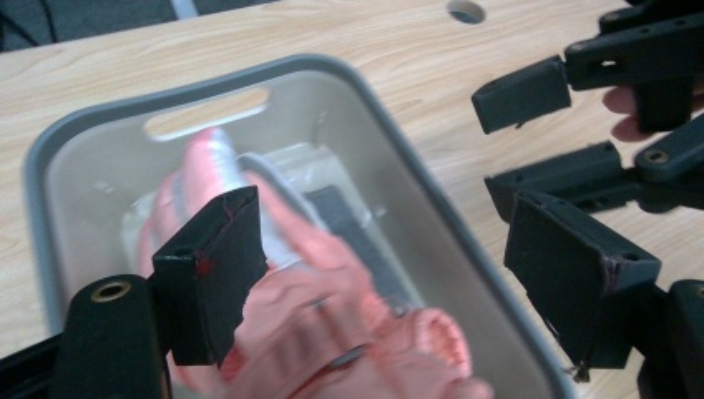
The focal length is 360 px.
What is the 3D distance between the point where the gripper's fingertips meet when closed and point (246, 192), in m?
0.04

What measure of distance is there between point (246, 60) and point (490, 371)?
33.8 cm

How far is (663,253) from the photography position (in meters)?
0.31

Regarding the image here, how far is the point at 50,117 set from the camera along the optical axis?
299 millimetres

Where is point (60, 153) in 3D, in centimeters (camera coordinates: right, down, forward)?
(-16.3, -2.6, 19.9)

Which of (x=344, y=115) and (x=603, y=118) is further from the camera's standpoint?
(x=603, y=118)

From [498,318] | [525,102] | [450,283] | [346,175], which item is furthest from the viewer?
[346,175]

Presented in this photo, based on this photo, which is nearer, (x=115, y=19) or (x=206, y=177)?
(x=206, y=177)

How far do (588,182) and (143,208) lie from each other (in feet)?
0.91

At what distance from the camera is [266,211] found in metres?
0.17

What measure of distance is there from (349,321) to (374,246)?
0.15 m

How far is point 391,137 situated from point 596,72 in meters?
0.11

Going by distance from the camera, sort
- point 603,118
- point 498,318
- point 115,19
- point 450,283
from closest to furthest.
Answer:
point 498,318 → point 450,283 → point 603,118 → point 115,19

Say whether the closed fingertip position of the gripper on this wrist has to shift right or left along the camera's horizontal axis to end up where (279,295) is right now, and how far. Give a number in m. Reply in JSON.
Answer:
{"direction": "left", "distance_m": 0.036}

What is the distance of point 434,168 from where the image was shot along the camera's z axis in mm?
324

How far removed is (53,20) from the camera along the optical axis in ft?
3.87

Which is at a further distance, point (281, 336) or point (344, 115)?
point (344, 115)

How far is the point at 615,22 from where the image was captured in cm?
16.0

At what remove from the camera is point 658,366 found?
0.06m

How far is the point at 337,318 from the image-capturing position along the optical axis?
5.06 inches

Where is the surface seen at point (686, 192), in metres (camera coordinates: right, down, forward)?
(0.103, -0.002, 0.110)

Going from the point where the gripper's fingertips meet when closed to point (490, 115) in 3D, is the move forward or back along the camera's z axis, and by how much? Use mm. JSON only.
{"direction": "forward", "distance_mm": 57}

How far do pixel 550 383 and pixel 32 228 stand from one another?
25.4cm

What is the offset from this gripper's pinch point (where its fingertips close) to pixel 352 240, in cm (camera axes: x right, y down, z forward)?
(-0.9, 2.3, 16.1)

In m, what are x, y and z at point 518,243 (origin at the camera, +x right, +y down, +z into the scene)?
(0.042, 0.011, 0.091)

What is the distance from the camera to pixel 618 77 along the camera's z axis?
0.494ft
